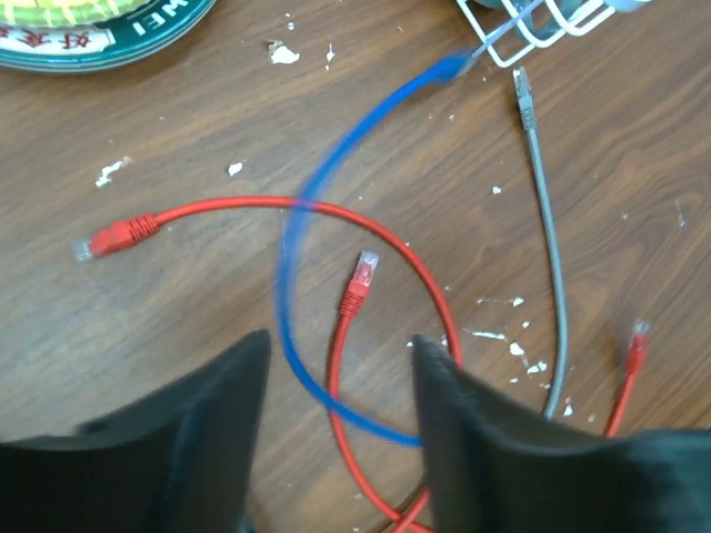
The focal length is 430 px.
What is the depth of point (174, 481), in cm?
7.3
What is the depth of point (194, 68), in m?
0.26
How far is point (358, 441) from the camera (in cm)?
28.5
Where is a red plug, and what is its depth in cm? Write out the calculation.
Position in the image: (124, 233)
Endpoints: (73, 250), (156, 223)
Span in the image = sqrt((156 - 73)^2 + (250 - 223)^2) = 87 px
Actual span: about 4.7 cm
Depth = focal length * actual span / span in the image = 430 * 4.7 / 87 = 23.2 cm
